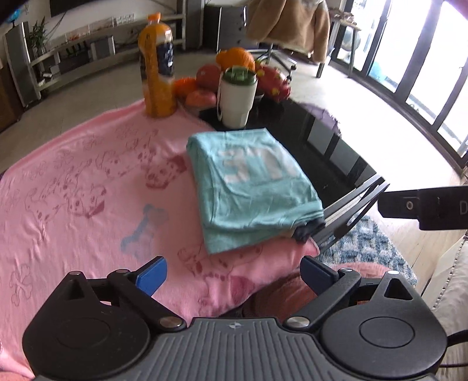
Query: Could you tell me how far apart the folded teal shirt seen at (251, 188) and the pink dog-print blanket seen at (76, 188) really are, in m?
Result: 0.389 metres.
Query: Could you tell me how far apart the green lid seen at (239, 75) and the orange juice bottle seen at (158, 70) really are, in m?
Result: 0.199 metres.
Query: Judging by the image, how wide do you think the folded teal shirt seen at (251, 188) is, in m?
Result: 0.213 metres.
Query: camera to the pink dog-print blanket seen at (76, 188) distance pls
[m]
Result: 0.394 metres.
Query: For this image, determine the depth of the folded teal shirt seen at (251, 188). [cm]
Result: 38.8 centimetres.
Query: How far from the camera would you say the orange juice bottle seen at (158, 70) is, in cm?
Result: 43.0 centimetres.
